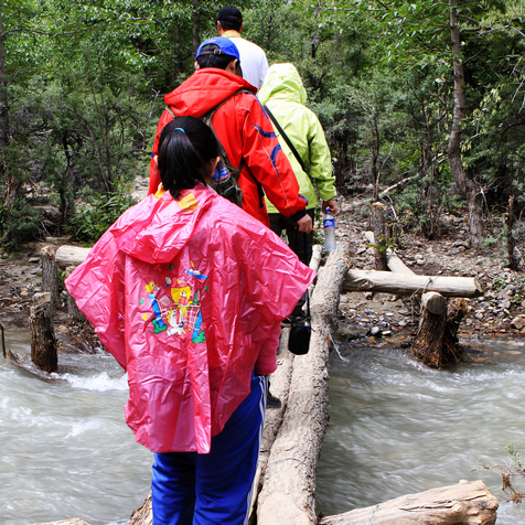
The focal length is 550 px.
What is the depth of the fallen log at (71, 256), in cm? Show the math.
Endpoints: (55, 255), (87, 254)
Real size ≈ 37.6 cm
Apparent size = √((87 - 55)² + (255 - 254)²) = 32 px
Depth = focal length · real size / apparent size = 550 · 37.6 / 32 = 646.2 cm
